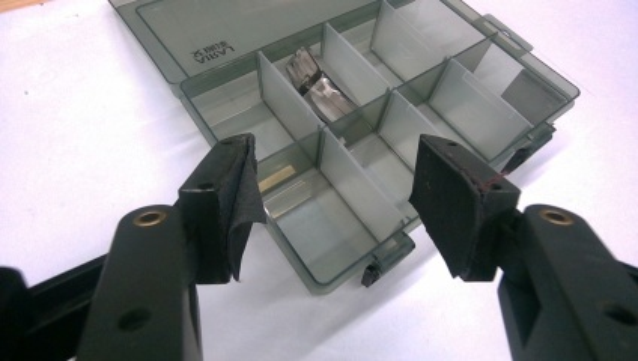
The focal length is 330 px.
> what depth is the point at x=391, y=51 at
236 mm.
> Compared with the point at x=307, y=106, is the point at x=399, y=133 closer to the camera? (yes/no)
No.
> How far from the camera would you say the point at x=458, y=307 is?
172 mm.
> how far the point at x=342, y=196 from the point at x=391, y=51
118 mm.
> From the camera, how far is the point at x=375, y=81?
191 mm.
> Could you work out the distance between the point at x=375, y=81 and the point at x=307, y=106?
48 mm.
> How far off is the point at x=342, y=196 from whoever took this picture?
193 mm.
